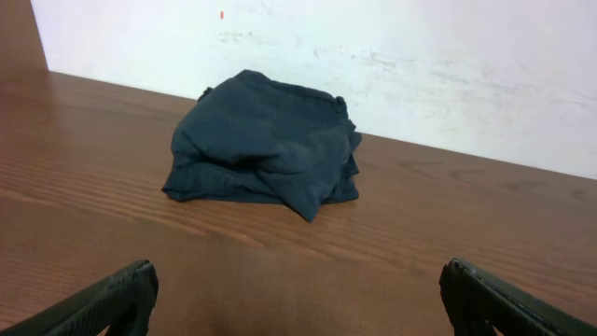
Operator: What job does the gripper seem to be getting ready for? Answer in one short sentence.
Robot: It seems to be getting ready to pick up or fold a piece of cloth.
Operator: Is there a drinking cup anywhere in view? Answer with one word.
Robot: No
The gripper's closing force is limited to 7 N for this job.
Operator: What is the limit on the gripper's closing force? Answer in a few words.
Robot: 7 N
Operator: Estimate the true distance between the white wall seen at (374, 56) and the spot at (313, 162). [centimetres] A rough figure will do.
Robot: 28
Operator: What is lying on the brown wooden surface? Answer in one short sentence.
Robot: A crumpled dark blue cloth is lying on the brown wooden surface.
